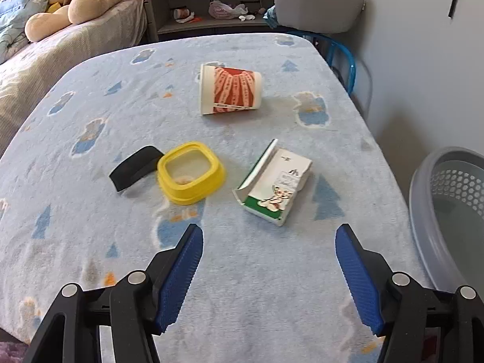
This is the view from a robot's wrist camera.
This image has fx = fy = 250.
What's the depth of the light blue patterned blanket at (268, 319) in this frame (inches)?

I'd estimate 6.6 inches.

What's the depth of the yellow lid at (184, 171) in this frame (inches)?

I'd estimate 10.2 inches.

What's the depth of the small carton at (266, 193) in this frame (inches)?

I'd estimate 8.5 inches.

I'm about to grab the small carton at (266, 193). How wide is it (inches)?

Around 1.8 inches across.

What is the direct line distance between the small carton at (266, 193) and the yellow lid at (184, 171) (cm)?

About 10.3 centimeters.

